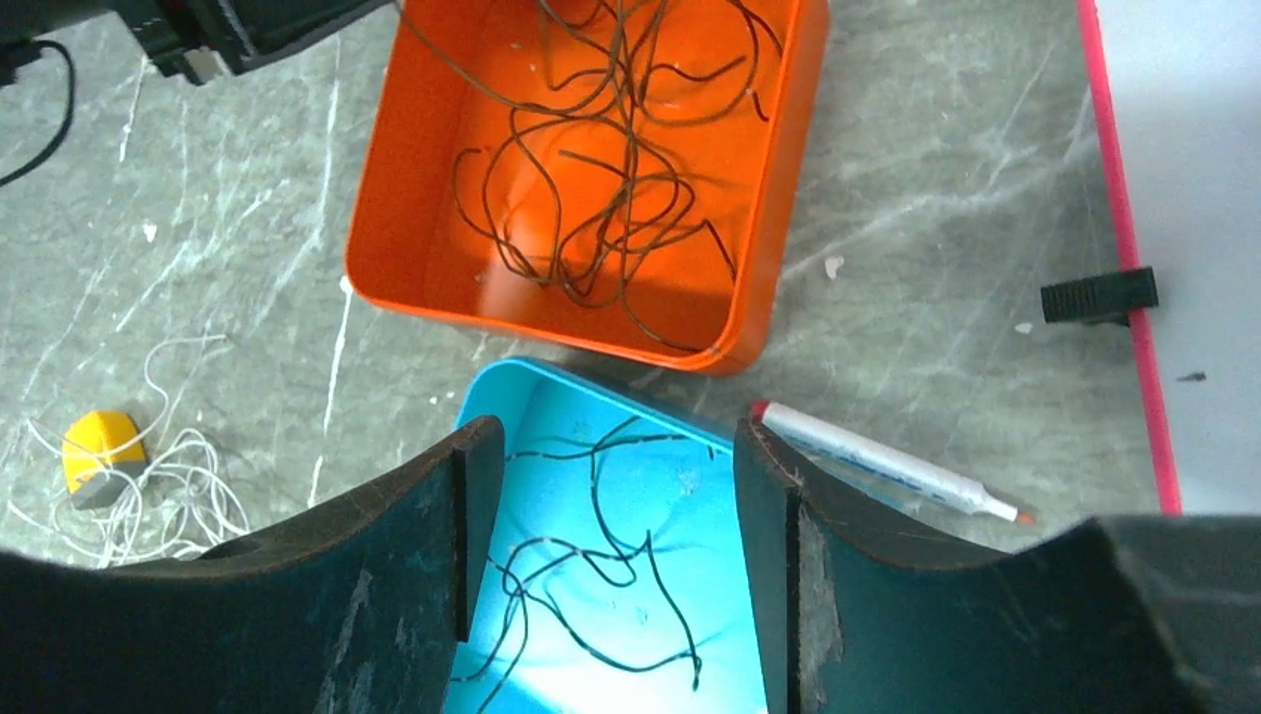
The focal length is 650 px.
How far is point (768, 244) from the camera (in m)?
0.255
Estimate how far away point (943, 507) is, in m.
0.251
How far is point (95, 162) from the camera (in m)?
0.453
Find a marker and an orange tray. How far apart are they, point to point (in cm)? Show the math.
Marker: pixel (808, 432), depth: about 26.3 cm
Orange tray: pixel (427, 271), depth: about 34.0 cm
Gap across the image: about 19.6 cm
Depth gap = 34.0 - 26.3 = 7.7 cm
Total distance = sqrt(gap across the image^2 + depth gap^2) = sqrt(19.6^2 + 7.7^2) = 21.1 cm
